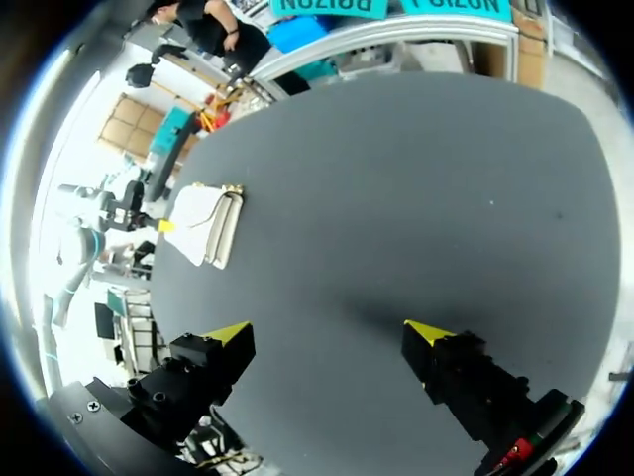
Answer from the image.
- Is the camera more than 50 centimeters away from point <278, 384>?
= nope
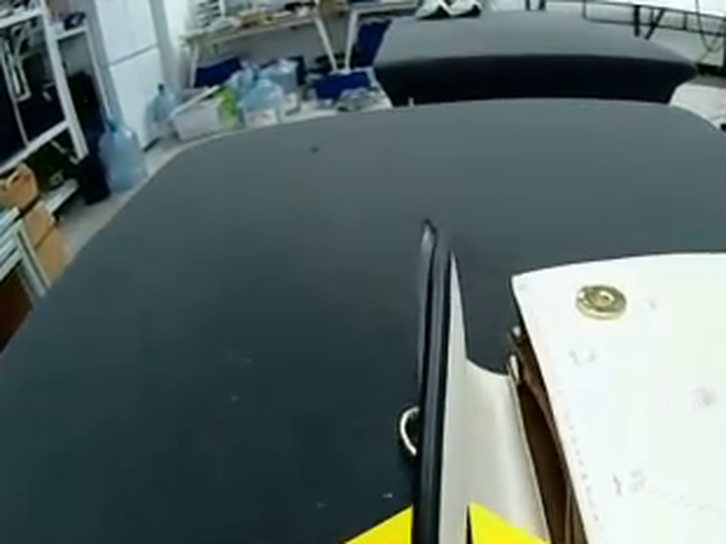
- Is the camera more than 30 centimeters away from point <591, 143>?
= yep
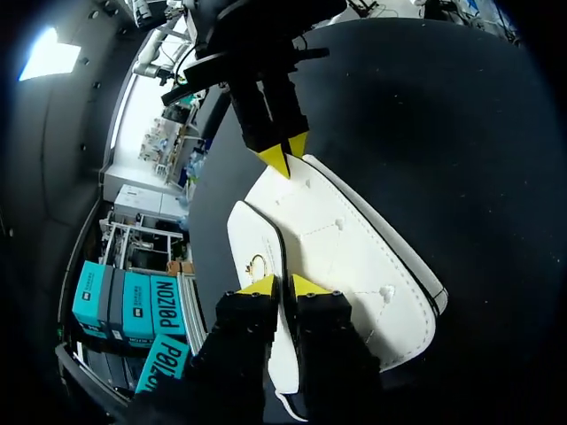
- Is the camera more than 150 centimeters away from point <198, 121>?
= nope
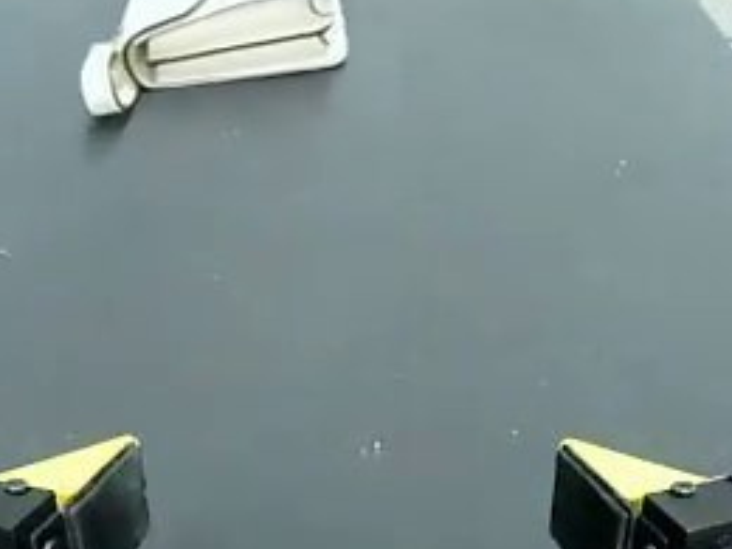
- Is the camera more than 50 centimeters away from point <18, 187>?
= nope
